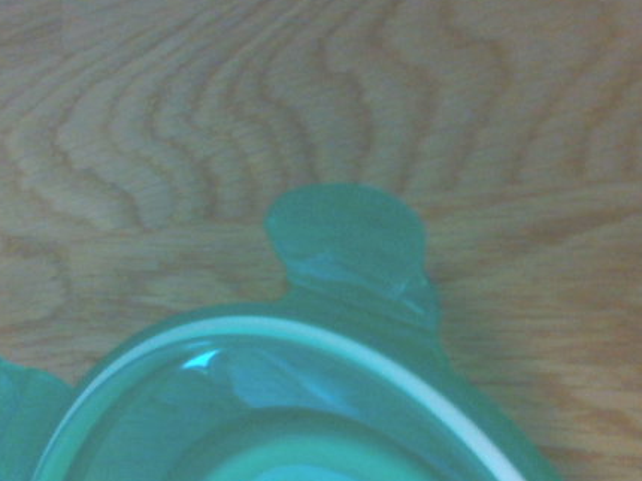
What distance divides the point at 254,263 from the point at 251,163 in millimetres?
22

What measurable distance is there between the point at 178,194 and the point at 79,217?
0.119ft

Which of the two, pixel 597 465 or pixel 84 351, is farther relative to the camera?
pixel 84 351

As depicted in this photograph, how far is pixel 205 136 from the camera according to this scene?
0.210 metres

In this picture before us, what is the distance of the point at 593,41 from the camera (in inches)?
6.23

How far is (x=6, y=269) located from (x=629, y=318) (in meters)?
0.172

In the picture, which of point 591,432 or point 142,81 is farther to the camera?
point 142,81

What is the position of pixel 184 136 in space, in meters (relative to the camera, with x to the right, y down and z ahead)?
(-0.032, -0.025, 0.214)

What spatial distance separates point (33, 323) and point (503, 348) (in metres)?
0.139

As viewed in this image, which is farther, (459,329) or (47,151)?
(47,151)

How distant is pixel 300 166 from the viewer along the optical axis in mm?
194

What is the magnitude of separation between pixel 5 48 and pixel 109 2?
0.143ft

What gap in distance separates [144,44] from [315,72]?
0.174ft

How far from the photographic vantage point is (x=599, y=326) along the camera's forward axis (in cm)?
15.7

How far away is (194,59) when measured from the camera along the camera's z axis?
21.2cm

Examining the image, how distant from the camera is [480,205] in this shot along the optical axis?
170 millimetres

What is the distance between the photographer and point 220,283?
0.207 m

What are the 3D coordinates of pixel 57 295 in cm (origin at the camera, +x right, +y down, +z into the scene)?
(-7.1, 1.5, 24.1)

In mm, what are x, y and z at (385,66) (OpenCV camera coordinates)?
(13, -34, 182)

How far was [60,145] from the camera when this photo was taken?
24.0cm

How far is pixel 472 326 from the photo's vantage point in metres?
0.171
